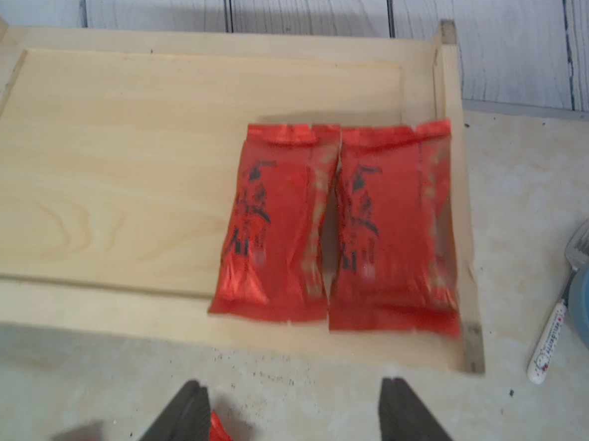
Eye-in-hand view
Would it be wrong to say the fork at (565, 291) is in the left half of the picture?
yes
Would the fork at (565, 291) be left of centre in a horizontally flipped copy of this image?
yes
